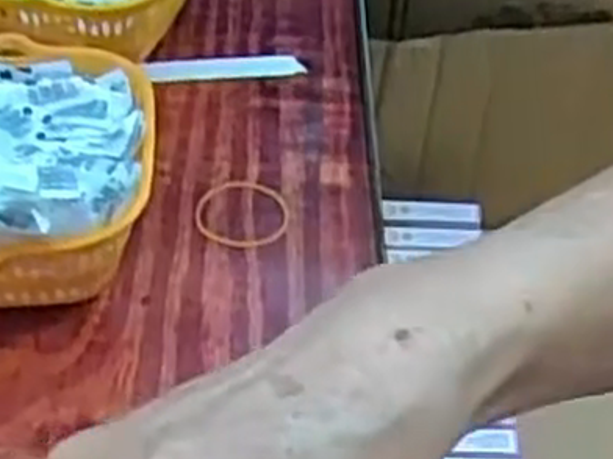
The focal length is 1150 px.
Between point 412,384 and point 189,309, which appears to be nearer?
point 412,384

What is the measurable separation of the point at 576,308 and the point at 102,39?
0.380m

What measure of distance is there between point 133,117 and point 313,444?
0.994 ft

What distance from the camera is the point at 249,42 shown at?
662 mm

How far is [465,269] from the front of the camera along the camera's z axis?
286 millimetres

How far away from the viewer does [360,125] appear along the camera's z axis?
614 millimetres

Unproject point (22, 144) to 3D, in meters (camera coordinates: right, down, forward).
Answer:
(-0.125, -0.037, 0.506)

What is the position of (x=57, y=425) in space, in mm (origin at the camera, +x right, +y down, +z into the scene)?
(-102, 80, 469)

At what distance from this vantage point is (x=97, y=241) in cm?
45.8

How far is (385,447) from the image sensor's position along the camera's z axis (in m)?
0.240

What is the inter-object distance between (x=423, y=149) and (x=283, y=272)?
38.6 cm

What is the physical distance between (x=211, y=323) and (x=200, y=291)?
18 millimetres

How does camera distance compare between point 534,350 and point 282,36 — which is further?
point 282,36

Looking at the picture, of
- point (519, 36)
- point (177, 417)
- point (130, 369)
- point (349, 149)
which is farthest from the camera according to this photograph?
point (519, 36)

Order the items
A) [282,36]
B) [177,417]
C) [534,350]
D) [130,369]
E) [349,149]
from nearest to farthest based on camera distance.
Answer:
[177,417] < [534,350] < [130,369] < [349,149] < [282,36]

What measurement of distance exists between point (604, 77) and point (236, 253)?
1.498ft

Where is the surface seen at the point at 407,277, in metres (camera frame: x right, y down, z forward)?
(0.025, 0.012, 0.285)

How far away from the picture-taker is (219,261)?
1.747ft

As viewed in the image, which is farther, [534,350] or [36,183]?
[36,183]

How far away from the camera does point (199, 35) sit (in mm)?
673

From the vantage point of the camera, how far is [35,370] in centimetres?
48.7

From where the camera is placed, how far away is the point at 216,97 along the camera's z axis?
624 millimetres
